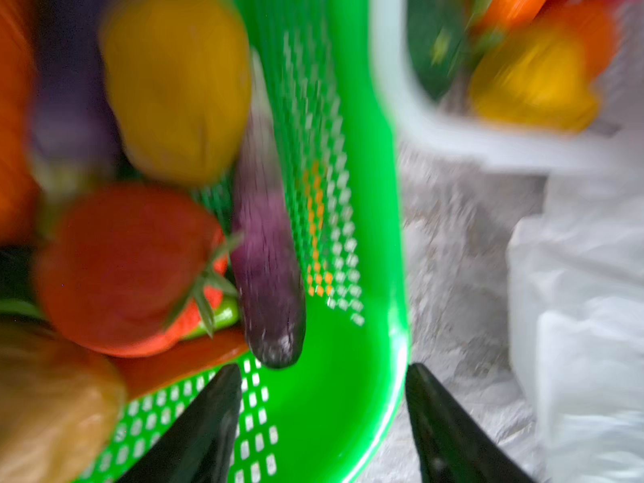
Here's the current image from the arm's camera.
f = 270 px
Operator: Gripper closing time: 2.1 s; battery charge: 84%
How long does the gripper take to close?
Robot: The gripper takes 2.1 s to close.
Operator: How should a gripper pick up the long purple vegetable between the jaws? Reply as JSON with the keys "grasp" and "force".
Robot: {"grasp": "close the jaws across its narrow width, near the middle", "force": "gentle"}
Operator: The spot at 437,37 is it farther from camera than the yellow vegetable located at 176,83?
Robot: yes
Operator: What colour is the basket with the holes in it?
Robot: Bright green
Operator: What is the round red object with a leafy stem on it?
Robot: A tomato
